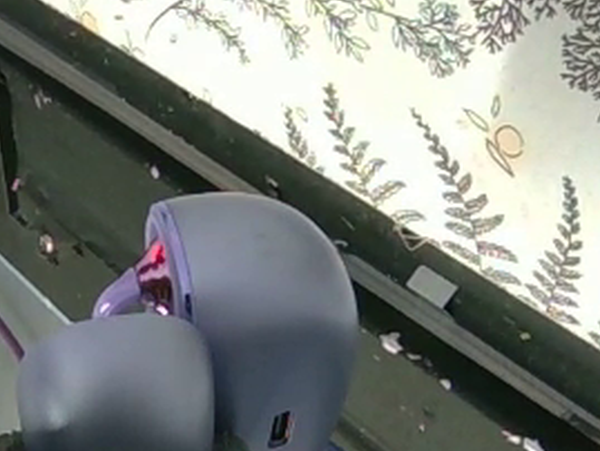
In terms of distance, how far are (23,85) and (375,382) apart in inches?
7.94

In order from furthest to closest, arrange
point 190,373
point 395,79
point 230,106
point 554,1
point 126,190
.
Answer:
point 126,190 > point 230,106 > point 395,79 > point 554,1 > point 190,373

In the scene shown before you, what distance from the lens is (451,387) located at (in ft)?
0.911

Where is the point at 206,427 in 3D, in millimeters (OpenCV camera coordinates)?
(-12, 26, 123)

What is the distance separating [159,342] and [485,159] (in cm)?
13.6

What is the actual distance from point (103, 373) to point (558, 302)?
0.148 metres

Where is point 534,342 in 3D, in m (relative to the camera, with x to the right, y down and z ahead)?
(0.058, 0.030, 0.255)

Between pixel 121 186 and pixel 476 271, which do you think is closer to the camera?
pixel 476 271

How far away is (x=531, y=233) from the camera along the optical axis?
0.779 feet

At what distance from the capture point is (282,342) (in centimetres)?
13.3

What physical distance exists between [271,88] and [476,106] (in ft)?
0.234

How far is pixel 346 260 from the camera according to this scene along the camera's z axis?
0.297 metres

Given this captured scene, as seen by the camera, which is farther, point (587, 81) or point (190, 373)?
point (587, 81)

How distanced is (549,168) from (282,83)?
0.085 metres

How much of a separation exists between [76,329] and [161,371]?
0.012 meters

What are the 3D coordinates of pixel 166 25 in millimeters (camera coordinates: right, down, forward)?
(-43, -63, 312)

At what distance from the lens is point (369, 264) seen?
0.293 meters

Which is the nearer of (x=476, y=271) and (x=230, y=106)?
(x=476, y=271)

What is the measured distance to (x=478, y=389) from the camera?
0.899 ft

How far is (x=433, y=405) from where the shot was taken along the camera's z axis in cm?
28.6

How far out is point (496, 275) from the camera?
0.249 metres

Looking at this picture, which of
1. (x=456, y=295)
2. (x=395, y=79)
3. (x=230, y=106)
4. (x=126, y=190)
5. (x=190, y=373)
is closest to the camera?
(x=190, y=373)

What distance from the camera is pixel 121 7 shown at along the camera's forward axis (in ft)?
1.074
